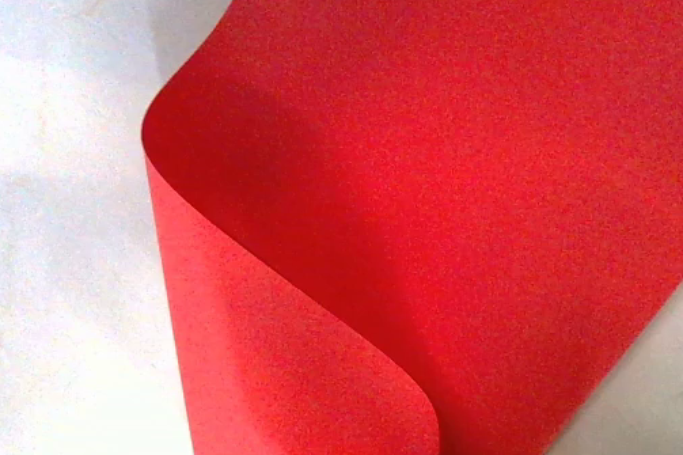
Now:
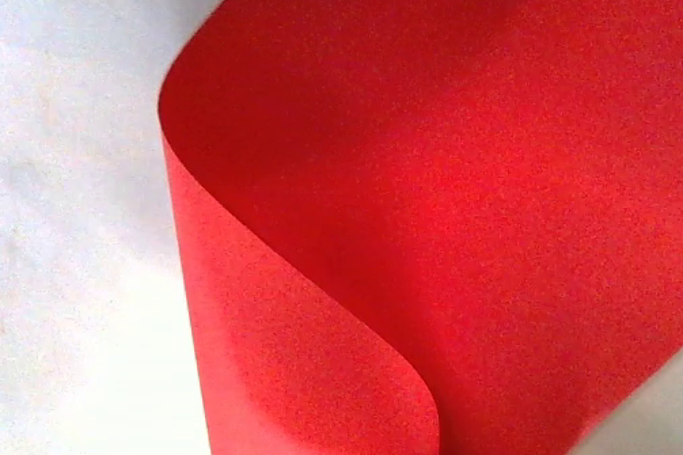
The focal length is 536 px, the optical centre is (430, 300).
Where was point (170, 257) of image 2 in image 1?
[159, 272]
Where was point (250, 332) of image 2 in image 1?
[236, 348]
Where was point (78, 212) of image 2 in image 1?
[70, 226]
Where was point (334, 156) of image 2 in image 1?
[320, 173]
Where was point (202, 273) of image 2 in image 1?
[190, 288]
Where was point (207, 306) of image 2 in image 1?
[193, 321]
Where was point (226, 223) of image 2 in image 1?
[213, 238]
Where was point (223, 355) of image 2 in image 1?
[209, 371]
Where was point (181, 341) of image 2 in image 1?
[168, 356]
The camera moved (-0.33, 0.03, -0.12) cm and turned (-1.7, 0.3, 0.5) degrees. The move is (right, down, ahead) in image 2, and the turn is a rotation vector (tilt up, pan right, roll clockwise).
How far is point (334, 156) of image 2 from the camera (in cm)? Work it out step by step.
Match in image 1: (320, 173)
Lens distortion: small
Without the rotation = (320, 173) rotated by (1.7, -0.3, -0.5) degrees = (315, 157)
Parallax in x = 315 - 334 = -19 px
Pixels from centre = 315 - 430 = -115 px
Depth = (focal length * move right - pixels from centre * move ahead) / parallax = (536 * (-0.33) - (-115) * (-0.12)) / (-19) = (-176.88 - 13.8) / (-19) = -190.68 / (-19) = 10.0 cm
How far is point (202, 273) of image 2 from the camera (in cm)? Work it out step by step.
Match in image 1: (190, 288)
Lens distortion: small
Without the rotation = (190, 288) rotated by (1.7, -0.3, -0.5) degrees = (186, 274)
Parallax in x = 186 - 202 = -16 px
Pixels from centre = 186 - 430 = -244 px
Depth = (focal length * move right - pixels from centre * move ahead) / parallax = (536 * (-0.33) - (-244) * (-0.12)) / (-16) = (-176.88 - 29.28) / (-16) = -206.16 / (-16) = 12.9 cm
